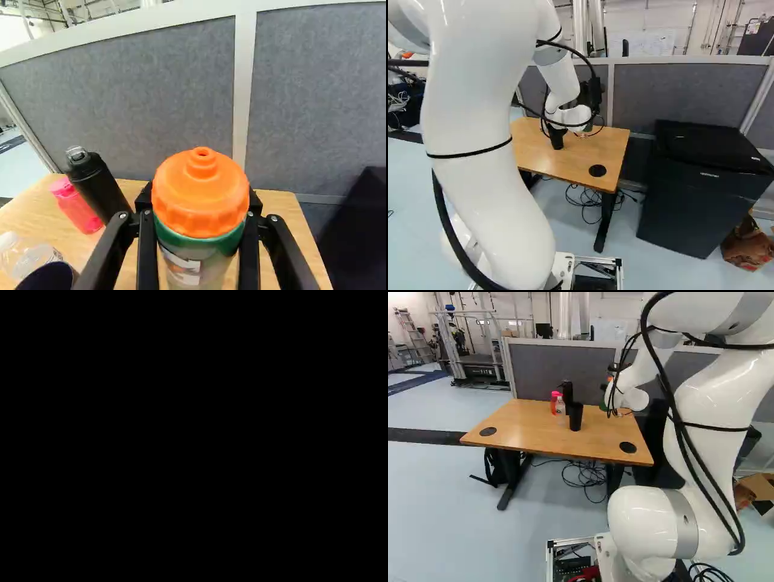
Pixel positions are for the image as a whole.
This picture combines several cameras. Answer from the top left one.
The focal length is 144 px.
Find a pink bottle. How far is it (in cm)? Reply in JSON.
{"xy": [77, 205], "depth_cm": 35.3}
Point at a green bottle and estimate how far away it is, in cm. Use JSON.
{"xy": [200, 199], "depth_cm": 8.2}
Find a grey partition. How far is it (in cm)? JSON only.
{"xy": [139, 91], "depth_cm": 41.5}
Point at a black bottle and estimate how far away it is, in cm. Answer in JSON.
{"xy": [96, 184], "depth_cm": 30.8}
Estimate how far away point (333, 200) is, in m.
0.48
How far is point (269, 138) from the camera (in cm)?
41.1
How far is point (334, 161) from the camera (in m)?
0.41
